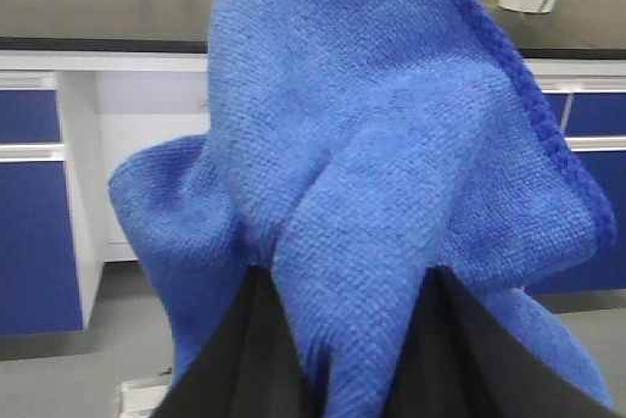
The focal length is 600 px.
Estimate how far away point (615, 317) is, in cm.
173.7
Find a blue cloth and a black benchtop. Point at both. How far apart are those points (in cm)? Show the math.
Blue cloth: pixel (372, 157), depth ≈ 11.4 cm
Black benchtop: pixel (56, 5), depth ≈ 133.9 cm
Difference in the image plane ≈ 71.6 cm
Depth difference = 133.9 − 11.4 = 122.5 cm
Distance = √(difference in the image plane² + depth difference²) = √(71.6² + 122.5²) = 141.9 cm
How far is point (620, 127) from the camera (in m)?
1.486
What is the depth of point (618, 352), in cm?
160.1
